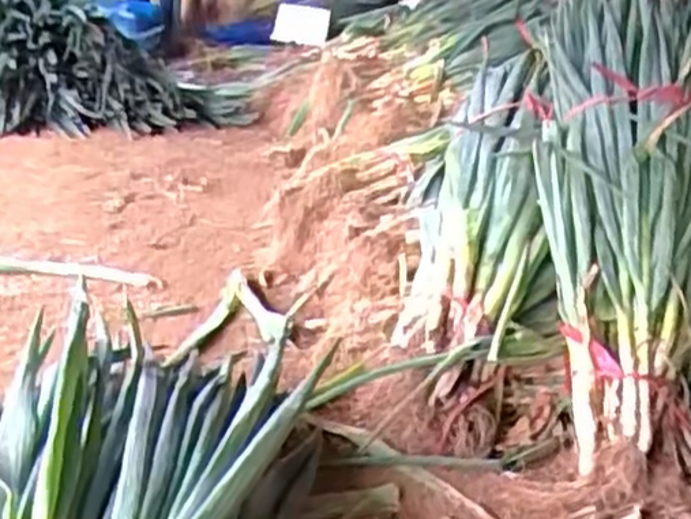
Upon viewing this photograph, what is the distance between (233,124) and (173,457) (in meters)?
1.953

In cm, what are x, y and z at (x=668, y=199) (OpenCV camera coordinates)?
(50.3, -9.3, 137.5)

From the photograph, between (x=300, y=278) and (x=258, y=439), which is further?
(x=300, y=278)

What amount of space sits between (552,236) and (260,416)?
57.3 centimetres

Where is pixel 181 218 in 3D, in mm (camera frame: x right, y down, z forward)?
(-385, -96, 2098)

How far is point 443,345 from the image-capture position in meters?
1.365

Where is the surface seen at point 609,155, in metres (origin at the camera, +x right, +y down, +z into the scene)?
(0.414, -0.162, 1.385)

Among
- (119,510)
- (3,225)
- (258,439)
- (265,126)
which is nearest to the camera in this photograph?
(119,510)

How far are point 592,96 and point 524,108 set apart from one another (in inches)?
5.67

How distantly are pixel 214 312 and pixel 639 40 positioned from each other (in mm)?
906

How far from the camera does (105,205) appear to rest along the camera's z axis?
2184 millimetres

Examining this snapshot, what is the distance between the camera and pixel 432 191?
1.588 m

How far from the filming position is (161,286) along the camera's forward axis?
70.81 inches

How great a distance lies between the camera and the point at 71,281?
1.760 m

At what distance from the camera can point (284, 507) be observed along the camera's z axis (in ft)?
3.898

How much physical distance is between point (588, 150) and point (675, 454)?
472 millimetres

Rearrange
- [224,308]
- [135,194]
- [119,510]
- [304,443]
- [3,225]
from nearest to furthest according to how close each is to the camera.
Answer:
[119,510] < [304,443] < [224,308] < [3,225] < [135,194]

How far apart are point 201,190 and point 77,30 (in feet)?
2.430

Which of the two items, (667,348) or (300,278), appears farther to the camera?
(300,278)

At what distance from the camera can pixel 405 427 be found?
4.432ft

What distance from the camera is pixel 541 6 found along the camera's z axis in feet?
7.264

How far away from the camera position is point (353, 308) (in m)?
1.582

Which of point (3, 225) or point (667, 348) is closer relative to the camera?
point (667, 348)
